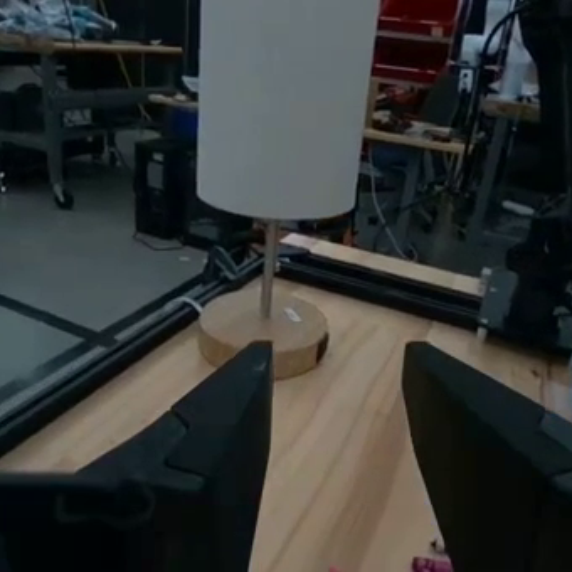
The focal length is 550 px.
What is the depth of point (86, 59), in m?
3.761
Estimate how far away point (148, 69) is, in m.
3.946
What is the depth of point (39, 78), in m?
3.660
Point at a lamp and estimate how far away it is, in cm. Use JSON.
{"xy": [286, 17], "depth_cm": 42.4}
